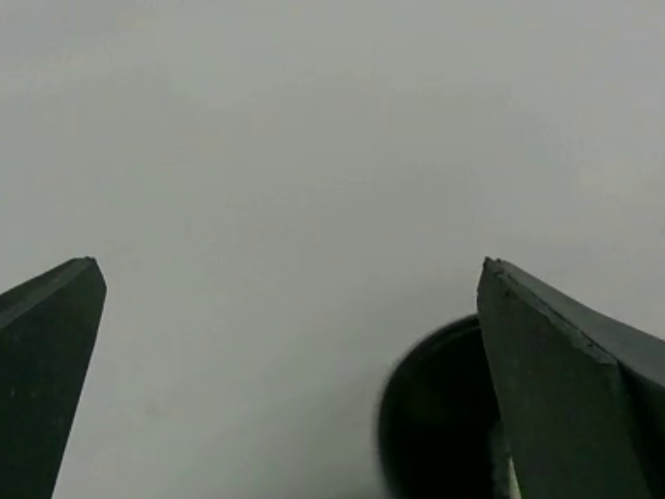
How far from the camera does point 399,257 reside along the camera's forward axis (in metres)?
0.628

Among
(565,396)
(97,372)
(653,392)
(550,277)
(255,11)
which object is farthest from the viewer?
(550,277)

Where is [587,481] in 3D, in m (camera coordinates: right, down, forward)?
(0.035, 0.031, 0.094)

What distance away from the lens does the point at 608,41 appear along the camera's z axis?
577mm

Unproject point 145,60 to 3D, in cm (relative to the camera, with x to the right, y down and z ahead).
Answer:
(-13.6, -13.6, 46.6)

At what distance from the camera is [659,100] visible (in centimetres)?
62.8

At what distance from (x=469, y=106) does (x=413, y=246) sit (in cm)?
14.1

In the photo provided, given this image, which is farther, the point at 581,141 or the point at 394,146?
the point at 581,141

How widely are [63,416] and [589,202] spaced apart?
62.3 cm

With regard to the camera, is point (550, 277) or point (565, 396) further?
point (550, 277)

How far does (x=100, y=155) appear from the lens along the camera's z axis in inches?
19.39

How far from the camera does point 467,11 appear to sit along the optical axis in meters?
0.522

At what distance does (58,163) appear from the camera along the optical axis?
0.486 m

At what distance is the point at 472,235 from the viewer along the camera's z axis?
642 mm

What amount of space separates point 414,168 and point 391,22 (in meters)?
0.133

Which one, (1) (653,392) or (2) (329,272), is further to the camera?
(2) (329,272)

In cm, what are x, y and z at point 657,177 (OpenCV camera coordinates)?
(32.9, -7.4, 67.7)

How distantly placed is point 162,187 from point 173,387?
0.674 ft

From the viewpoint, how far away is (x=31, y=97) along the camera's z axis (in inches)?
17.92

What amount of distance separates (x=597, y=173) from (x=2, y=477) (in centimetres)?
63.7

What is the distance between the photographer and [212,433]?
667 mm

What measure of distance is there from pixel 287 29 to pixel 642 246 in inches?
18.22

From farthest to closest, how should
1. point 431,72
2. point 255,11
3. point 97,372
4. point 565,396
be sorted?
point 97,372, point 431,72, point 255,11, point 565,396
